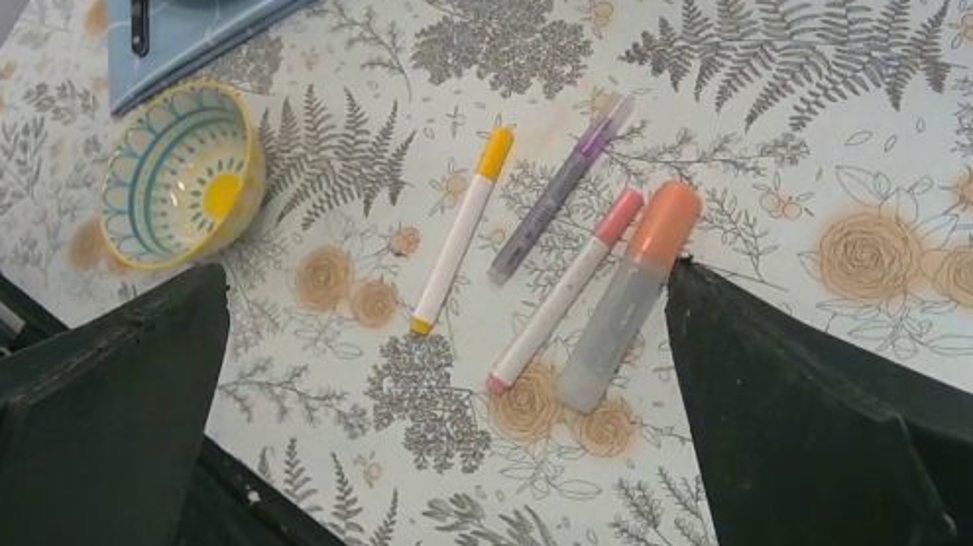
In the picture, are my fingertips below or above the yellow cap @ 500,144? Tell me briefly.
In the picture, the fingertips are below the yellow cap @ 500,144.
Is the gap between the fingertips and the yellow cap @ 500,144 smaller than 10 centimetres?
no
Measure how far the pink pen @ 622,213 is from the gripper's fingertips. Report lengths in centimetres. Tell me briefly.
25.4 centimetres away.
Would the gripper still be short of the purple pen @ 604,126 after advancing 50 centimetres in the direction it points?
no
